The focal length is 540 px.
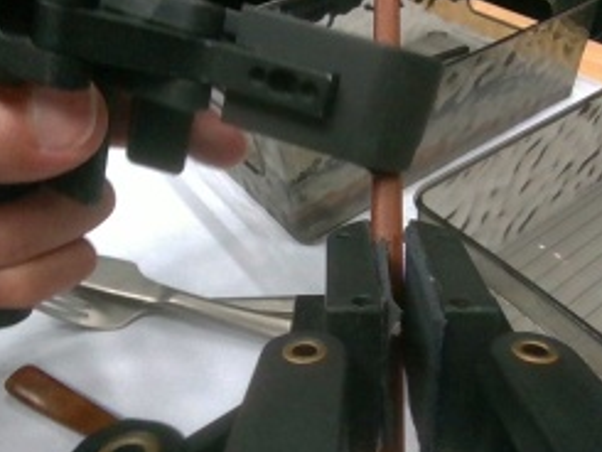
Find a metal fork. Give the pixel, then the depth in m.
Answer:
(133, 298), 0.283 m

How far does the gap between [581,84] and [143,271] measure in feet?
1.171

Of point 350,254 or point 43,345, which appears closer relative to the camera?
point 350,254

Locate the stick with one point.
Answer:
[384,20]

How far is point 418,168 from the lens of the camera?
1.098 feet

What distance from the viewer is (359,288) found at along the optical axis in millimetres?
81

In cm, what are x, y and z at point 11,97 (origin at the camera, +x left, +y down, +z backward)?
(6.0, -2.7, -11.5)

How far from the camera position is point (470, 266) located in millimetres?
86

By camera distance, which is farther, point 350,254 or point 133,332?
point 133,332

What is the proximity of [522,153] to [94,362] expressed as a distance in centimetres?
23.3

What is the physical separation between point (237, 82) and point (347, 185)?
0.203 meters

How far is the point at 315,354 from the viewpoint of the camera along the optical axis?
0.230 ft

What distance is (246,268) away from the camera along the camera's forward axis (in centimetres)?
30.4

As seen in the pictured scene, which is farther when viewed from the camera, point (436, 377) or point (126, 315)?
point (126, 315)

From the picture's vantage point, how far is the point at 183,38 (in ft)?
0.330

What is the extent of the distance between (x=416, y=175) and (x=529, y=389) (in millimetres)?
287

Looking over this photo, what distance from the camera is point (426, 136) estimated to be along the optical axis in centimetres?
31.9

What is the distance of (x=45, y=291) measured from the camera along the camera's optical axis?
0.161m

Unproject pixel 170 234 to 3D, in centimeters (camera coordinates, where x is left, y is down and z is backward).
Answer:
(7.9, 0.5, -33.2)
